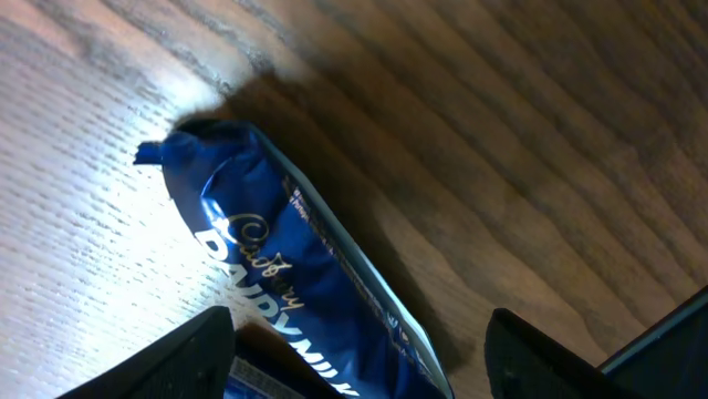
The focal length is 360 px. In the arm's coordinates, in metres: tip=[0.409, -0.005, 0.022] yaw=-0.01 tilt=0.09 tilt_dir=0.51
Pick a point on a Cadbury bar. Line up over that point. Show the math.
Cadbury bar: pixel (277, 266)
Where the gripper would land: (351, 300)
Error right in the image ≈ -0.020 m
Error up in the image ≈ 0.016 m
Image right, in the arm's axes = (cos(yaw), sin(yaw)) = (cos(-0.01), sin(-0.01)) = (1.000, -0.010)
Image up, in the arm's axes = (-sin(yaw), cos(yaw)) = (0.010, 1.000)
Move = error right · image right + error up · image up = -0.020 · (1.000, -0.010) + 0.016 · (0.010, 1.000) = (-0.020, 0.016) m
New position = tip + move = (0.409, -0.005) + (-0.020, 0.016) = (0.389, 0.011) m
Length of the move = √((-0.020)² + 0.016²) = 0.026 m
Lined up already (within 0.02 m)? 0.026 ≥ 0.02, so no
